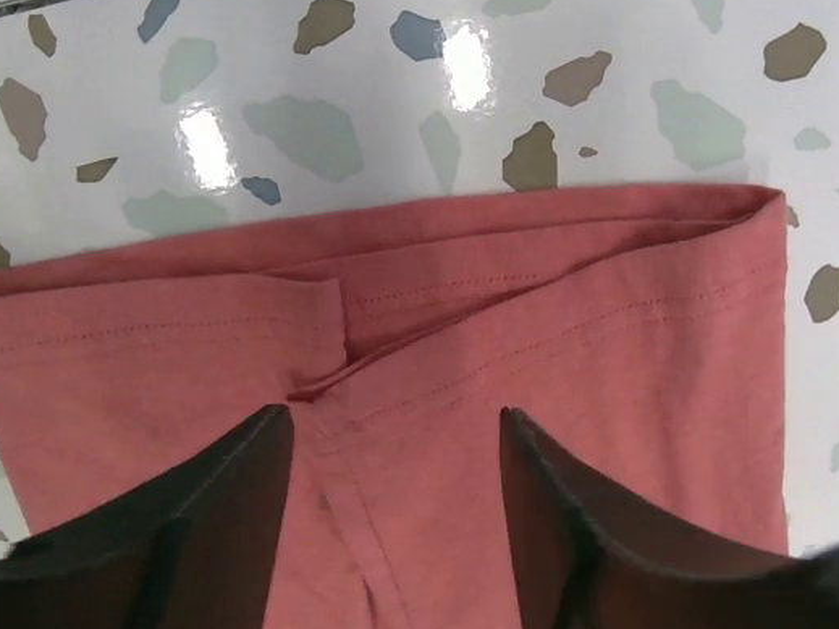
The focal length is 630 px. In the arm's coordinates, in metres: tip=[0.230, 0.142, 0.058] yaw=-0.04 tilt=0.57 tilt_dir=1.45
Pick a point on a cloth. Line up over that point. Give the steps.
Cloth: pixel (616, 312)
Spot straight below the gripper: (390, 354)
Gap right in the image ≈ 0.070 m
Gap up in the image ≈ 0.014 m
Image right, in the arm's axes = (cos(yaw), sin(yaw)) = (cos(-0.04), sin(-0.04)) = (0.999, -0.040)
Image up, in the arm's axes = (-sin(yaw), cos(yaw)) = (0.040, 0.999)
Move = gap right × image right + gap up × image up = 0.070 × (0.999, -0.040) + 0.014 × (0.040, 0.999) = (0.070, 0.011) m
Goal = tip + move = (0.230, 0.142) + (0.070, 0.011) = (0.300, 0.153) m
Length of the move = √(0.070² + 0.011²) = 0.071 m
Lined up already (within 0.02 m)? 0.071 ≥ 0.02, so no
